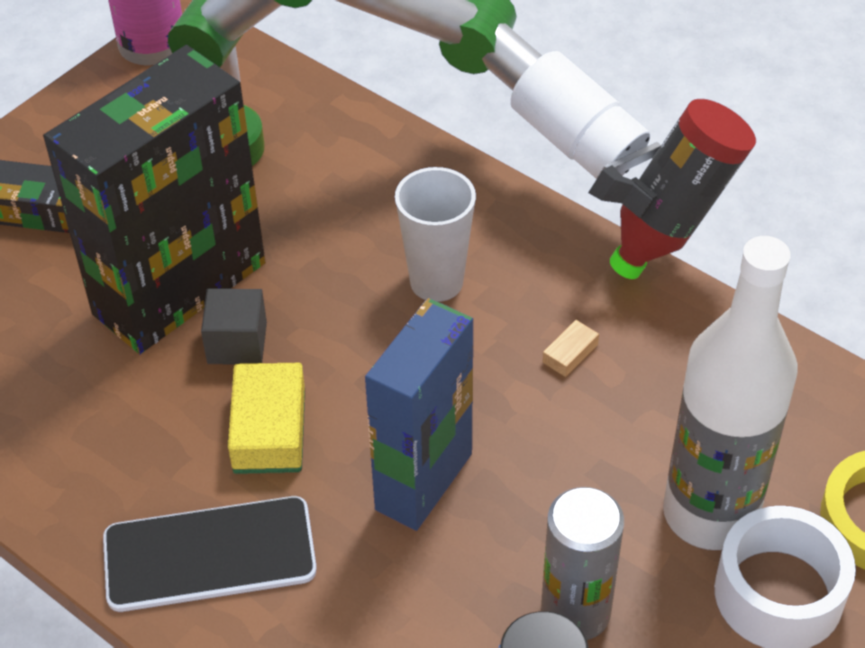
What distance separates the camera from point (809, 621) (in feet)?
3.804

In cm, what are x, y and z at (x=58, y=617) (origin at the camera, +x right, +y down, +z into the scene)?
(-52.0, 40.8, 222.8)

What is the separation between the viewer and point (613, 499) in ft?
3.680

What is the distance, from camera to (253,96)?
62.65 inches

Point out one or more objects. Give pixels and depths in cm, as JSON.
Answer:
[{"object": "bottle", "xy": [683, 183], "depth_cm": 132.8}]

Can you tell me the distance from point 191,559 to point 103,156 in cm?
31.8

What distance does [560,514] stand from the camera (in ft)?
3.651

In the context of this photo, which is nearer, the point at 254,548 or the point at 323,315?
the point at 254,548

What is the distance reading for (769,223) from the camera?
2.691 metres

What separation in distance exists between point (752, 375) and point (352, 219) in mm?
503

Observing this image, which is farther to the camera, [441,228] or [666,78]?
[666,78]

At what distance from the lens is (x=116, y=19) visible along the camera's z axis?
1592 millimetres

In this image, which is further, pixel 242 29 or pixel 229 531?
pixel 242 29

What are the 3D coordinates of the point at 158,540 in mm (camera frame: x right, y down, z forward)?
(-214, 169, 1251)

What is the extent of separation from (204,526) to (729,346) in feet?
1.443

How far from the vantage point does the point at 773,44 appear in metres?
2.984

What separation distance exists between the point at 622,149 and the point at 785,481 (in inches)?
12.16

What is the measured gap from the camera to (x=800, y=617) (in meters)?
1.155
